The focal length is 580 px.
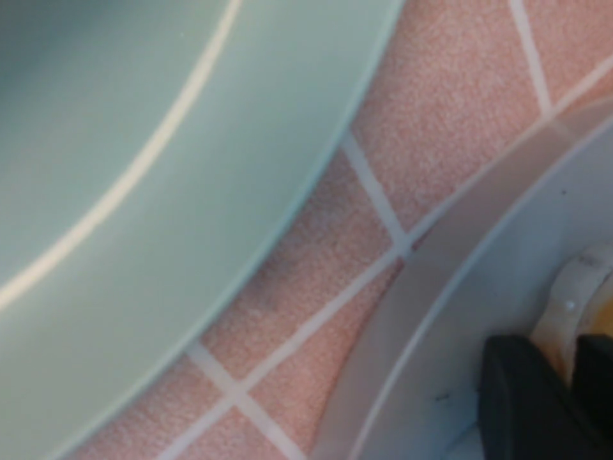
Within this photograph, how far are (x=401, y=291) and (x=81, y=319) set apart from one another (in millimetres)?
55

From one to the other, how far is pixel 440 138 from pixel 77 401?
7.5 cm

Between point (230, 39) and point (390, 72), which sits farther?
point (390, 72)

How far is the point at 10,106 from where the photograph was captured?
6.9cm

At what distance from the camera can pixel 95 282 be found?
74mm

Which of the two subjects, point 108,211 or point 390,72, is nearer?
point 108,211

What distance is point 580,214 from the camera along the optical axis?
120 mm

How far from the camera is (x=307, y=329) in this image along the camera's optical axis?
0.10 metres

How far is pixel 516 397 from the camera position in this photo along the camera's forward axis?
0.290ft

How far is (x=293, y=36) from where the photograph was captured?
7.5 cm

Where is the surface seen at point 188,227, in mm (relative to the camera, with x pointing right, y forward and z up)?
(-15, 75, 0)

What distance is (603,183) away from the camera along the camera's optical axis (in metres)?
0.12

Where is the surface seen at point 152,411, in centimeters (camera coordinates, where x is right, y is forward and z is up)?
(-2.5, 9.4, -3.0)

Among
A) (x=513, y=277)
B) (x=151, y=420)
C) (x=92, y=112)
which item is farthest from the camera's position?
(x=513, y=277)

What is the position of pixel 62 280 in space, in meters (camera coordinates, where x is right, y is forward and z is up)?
(-0.031, 0.074, -0.006)

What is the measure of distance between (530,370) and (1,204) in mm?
82

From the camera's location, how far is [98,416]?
68 millimetres

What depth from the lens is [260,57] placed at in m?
0.07

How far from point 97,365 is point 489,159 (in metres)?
0.08

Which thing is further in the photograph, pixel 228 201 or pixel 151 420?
pixel 151 420

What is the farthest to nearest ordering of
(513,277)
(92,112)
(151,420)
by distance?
(513,277) → (151,420) → (92,112)

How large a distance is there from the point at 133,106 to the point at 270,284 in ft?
0.13

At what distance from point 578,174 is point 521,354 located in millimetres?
41
